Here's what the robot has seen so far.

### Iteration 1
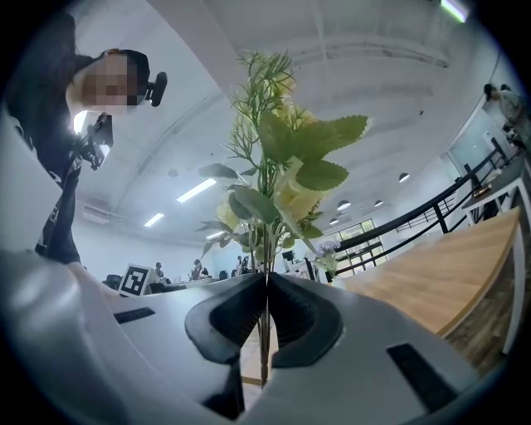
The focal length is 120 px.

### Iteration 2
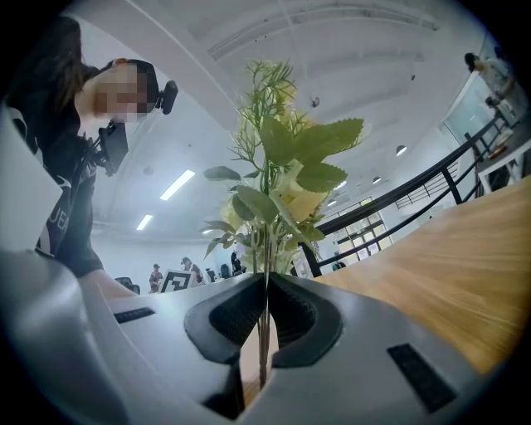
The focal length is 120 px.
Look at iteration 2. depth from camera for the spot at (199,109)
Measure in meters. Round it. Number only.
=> 1.7
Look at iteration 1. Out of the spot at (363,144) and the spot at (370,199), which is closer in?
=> spot at (363,144)
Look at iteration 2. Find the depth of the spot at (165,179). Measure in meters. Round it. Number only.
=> 2.8
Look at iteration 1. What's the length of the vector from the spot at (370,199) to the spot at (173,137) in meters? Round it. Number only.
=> 8.4
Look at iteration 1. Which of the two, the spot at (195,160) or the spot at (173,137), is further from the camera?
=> spot at (195,160)
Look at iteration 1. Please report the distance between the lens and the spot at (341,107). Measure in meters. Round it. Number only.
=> 2.1
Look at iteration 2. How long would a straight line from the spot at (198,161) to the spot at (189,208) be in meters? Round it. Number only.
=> 2.2
